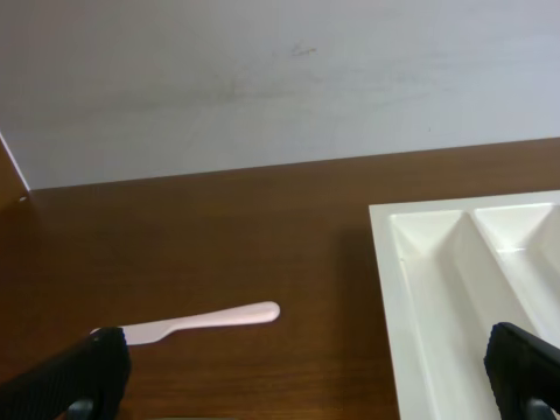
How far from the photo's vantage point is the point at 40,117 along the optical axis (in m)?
0.62

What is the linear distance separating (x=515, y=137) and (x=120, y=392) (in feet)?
2.07

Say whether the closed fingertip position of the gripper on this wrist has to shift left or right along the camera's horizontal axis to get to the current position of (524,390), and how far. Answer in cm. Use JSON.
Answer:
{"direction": "right", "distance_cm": 4.5}

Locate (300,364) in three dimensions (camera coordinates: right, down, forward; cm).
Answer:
(1.6, 11.6, 28.3)

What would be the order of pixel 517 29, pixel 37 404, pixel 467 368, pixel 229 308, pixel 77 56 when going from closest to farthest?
pixel 37 404
pixel 467 368
pixel 229 308
pixel 517 29
pixel 77 56

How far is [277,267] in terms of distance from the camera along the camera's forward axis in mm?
388

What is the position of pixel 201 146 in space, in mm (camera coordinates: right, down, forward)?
(-123, -101, 612)

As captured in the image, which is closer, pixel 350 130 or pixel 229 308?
pixel 229 308

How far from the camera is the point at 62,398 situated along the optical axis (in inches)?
2.94

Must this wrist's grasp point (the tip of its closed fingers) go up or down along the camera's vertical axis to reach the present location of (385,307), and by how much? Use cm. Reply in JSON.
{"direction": "down", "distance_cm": 3.2}

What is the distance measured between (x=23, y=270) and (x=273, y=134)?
1.202ft

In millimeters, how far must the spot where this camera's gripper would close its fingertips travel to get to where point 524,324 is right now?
206

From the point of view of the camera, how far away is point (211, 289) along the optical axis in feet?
1.23

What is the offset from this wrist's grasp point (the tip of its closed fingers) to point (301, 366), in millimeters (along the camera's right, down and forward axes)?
(9, 83, 186)

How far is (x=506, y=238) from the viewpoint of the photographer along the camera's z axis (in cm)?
34.2

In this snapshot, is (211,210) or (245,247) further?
(211,210)

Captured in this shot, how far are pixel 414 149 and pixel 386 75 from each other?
0.12 meters

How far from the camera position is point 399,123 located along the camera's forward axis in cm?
56.5

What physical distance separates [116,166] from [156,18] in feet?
0.80

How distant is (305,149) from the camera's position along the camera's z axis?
0.60m

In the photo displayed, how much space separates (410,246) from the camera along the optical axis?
1.181 feet

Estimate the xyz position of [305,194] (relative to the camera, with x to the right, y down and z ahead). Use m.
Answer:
(0.035, -0.021, 0.515)

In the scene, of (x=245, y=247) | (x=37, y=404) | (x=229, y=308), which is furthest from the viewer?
(x=245, y=247)

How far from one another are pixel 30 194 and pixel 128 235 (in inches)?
11.52

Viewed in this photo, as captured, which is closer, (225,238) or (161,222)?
(225,238)

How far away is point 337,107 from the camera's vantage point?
56.2 centimetres

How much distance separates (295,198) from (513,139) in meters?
0.36
